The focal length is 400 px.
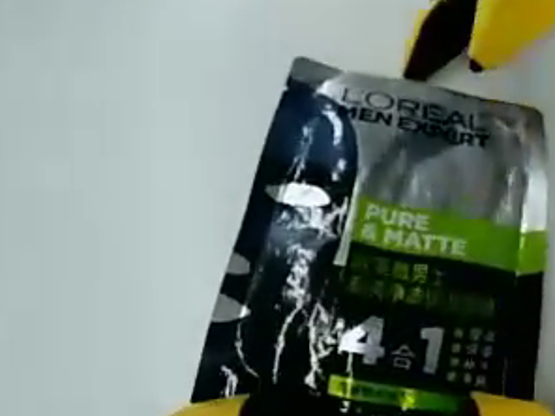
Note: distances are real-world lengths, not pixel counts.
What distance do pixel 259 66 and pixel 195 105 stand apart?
0.121 ft

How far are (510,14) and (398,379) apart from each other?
0.12 meters

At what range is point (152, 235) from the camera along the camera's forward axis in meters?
0.16

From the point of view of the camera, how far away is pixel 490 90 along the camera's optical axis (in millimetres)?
163

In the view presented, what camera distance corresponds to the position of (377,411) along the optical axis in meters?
0.11

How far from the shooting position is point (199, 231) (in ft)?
0.51

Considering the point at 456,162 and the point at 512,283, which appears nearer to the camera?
the point at 512,283

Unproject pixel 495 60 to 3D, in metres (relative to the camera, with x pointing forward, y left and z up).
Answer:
(0.106, -0.067, 0.048)

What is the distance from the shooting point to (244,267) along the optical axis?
14.3cm

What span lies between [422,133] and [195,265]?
0.344ft

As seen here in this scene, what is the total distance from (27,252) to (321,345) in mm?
148

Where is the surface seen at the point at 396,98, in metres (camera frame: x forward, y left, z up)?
(0.164, -0.051, 0.049)

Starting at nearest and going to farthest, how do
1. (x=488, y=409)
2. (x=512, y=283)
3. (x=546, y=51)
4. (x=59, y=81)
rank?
(x=488, y=409) < (x=512, y=283) < (x=546, y=51) < (x=59, y=81)

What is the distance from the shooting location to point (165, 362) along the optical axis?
0.442 feet

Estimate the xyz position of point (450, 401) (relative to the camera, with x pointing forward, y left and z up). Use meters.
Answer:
(0.109, -0.055, -0.064)

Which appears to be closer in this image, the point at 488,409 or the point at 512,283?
the point at 488,409

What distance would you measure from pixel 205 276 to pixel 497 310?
0.11 m

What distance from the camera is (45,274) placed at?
160mm

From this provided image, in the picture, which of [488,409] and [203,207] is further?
[203,207]

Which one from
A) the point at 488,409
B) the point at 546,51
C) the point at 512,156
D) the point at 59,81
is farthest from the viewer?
the point at 59,81

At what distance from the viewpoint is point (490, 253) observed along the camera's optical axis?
12.8cm

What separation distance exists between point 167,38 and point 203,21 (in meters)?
0.02

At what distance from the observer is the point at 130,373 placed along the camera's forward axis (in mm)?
135
